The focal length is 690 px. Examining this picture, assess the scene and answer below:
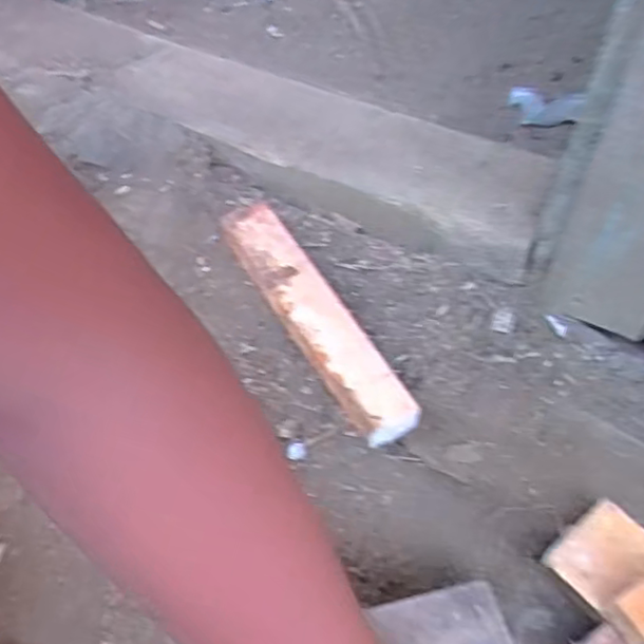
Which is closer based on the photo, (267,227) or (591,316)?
(591,316)

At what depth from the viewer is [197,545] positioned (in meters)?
0.239

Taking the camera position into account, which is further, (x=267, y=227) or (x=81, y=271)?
(x=267, y=227)

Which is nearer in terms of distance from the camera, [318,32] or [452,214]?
[452,214]

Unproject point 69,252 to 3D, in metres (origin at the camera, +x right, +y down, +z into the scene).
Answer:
(-0.080, -0.022, 0.217)

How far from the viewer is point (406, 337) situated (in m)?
0.633

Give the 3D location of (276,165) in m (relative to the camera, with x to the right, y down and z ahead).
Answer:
(-0.046, -0.158, 0.692)

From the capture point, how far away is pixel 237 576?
0.804 ft

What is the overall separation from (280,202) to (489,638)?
46.5 centimetres

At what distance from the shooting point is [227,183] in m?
0.736

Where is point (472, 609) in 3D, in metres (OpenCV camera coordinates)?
(0.090, 0.172, 0.411)

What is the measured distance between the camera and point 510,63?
0.945 metres

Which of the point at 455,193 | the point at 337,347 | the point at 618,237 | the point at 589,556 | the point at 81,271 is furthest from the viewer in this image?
the point at 455,193

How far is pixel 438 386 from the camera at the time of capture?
1.927 feet

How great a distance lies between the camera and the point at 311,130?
2.361 ft

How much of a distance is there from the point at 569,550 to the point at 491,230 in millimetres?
281

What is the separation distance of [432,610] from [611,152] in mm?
324

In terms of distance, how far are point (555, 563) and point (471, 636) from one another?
0.279ft

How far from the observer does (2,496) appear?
532mm

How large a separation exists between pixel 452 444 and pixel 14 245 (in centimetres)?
41.5

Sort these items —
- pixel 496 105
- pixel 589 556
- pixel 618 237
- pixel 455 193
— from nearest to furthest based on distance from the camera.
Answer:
pixel 589 556
pixel 618 237
pixel 455 193
pixel 496 105

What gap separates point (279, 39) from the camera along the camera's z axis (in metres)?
0.962

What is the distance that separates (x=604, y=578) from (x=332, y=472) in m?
0.212
